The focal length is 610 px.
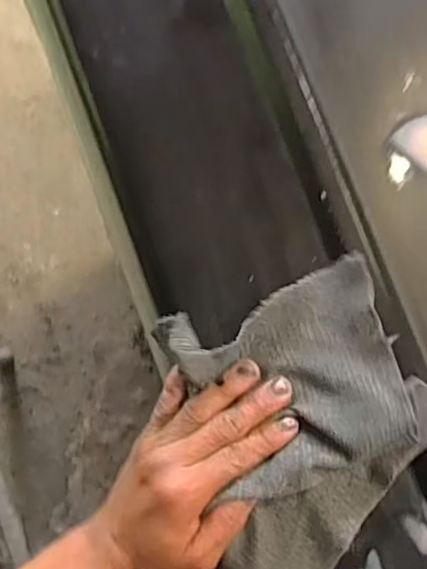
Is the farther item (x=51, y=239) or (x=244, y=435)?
(x=51, y=239)

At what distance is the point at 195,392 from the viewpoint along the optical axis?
0.379 meters

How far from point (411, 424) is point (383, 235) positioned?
0.125m

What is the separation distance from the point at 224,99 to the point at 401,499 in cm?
28.8

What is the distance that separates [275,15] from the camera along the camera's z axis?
0.431m

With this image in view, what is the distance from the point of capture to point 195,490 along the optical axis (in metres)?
0.344

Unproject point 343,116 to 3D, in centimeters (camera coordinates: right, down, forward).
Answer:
(8.7, -11.1, 41.3)

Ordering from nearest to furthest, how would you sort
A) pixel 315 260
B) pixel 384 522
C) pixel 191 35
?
pixel 384 522 < pixel 315 260 < pixel 191 35

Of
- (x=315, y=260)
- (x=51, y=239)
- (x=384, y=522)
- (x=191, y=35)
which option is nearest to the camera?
(x=384, y=522)

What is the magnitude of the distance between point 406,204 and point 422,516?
20.1 centimetres

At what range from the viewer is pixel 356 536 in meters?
0.356

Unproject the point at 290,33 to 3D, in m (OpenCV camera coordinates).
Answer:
(0.052, -0.167, 0.427)

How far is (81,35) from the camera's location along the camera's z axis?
453mm

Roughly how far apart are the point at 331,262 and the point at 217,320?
0.083 m

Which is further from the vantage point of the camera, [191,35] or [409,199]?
[191,35]

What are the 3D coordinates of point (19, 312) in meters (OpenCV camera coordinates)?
(-0.751, 0.116, 2.432)

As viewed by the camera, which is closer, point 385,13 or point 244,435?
point 244,435

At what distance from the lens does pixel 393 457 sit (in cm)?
35.7

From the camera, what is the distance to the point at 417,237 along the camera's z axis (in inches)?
15.50

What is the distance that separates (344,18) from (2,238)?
231.6 cm

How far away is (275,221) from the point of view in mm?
405

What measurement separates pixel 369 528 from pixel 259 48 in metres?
0.325

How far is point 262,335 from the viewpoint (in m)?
0.388
